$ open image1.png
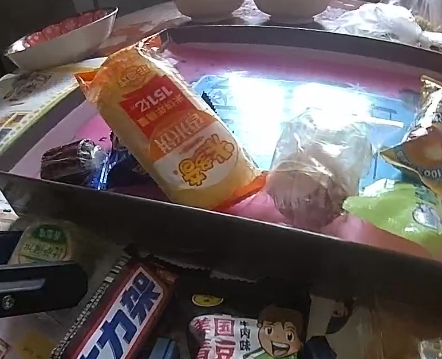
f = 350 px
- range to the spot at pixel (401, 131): 8.0 inches
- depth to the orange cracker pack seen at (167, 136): 5.8 inches
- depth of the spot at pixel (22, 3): 33.1 inches
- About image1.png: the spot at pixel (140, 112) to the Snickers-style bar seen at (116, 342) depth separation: 1.5 inches
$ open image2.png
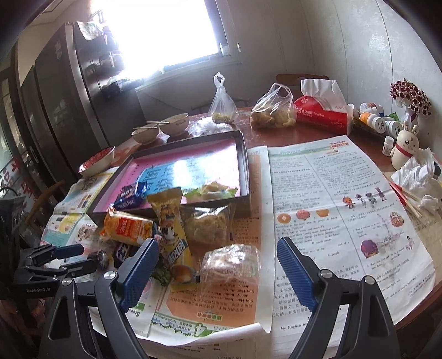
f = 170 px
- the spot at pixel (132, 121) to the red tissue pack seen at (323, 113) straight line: 50.8 inches
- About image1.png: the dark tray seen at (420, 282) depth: 4.0 inches
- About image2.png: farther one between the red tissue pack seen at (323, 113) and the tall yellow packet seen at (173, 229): The red tissue pack
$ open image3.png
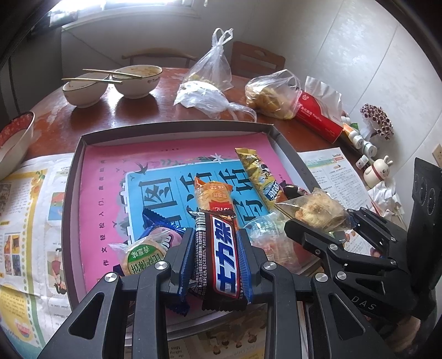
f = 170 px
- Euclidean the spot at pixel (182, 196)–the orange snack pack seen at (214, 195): 1.8 inches
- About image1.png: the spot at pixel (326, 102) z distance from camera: 9.2 inches
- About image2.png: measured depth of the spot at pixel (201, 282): 6.6 inches
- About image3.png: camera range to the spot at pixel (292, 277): 2.7 inches
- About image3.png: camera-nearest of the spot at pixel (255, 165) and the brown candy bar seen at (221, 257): The brown candy bar seen at (221, 257)
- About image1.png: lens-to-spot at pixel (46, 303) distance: 4.5 inches
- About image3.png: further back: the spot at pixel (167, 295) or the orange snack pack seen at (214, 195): The orange snack pack seen at (214, 195)
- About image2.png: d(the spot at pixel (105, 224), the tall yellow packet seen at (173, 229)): 4.6 inches
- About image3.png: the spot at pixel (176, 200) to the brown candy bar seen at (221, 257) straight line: 3.7 inches
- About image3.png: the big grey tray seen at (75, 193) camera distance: 5.2 inches
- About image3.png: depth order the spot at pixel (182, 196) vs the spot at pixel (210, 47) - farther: The spot at pixel (210, 47)
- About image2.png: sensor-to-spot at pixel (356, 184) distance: 8.5 inches
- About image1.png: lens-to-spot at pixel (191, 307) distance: 4.6 inches
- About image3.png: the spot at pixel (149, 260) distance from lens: 3.8 inches
